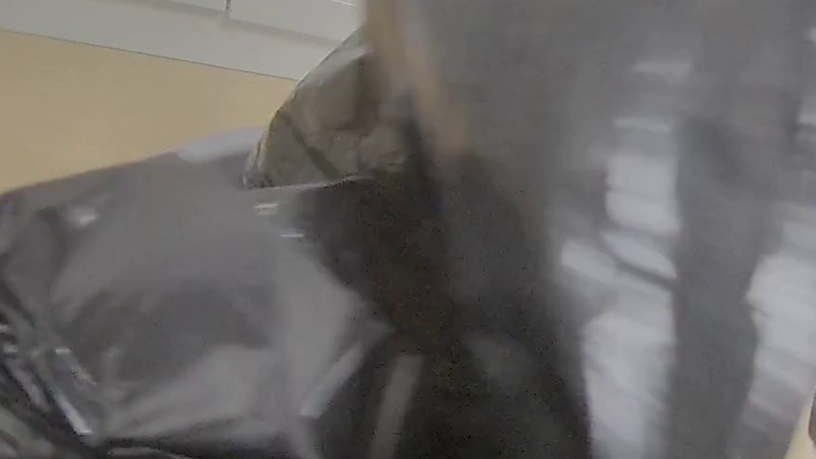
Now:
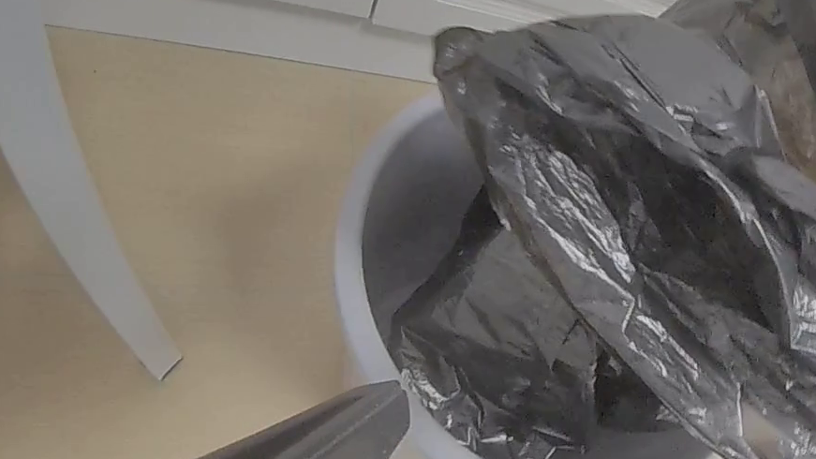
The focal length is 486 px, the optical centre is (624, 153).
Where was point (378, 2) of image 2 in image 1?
out of view
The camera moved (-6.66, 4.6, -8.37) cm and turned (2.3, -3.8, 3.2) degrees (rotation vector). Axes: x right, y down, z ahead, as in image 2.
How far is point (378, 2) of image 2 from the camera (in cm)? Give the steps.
Same point in image 1: out of view, so can't triangulate
Estimated depth ≈ 43.1 cm
